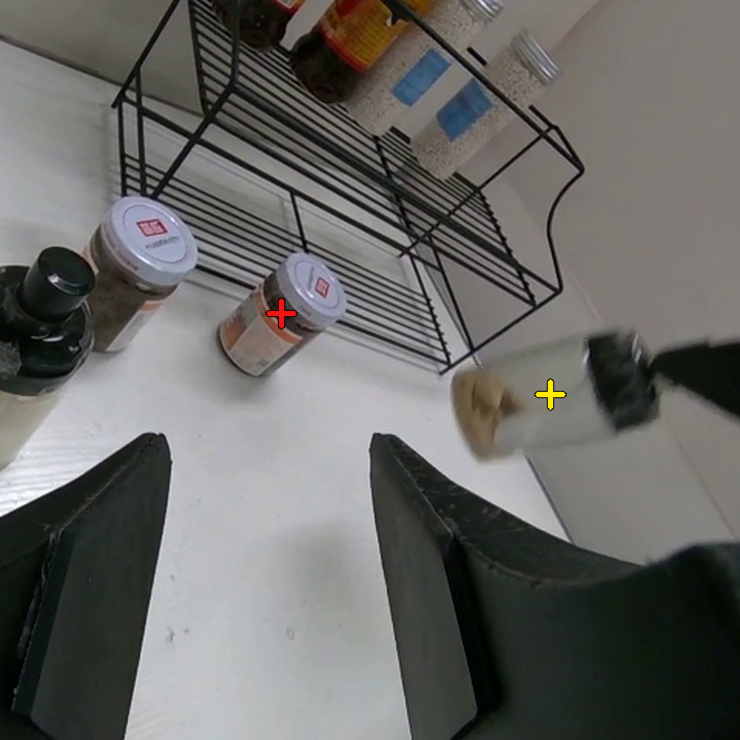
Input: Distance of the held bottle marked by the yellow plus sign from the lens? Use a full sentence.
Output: The image puts the held bottle marked by the yellow plus sign at a depth of 35.4 centimetres.
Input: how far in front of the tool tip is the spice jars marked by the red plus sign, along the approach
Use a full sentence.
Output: The approach depth from the fingertips to the spice jars marked by the red plus sign is about 24.0 centimetres.
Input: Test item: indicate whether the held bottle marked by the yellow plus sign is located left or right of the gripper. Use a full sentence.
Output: For alignment with the held bottle marked by the yellow plus sign, the direction of travel is right.
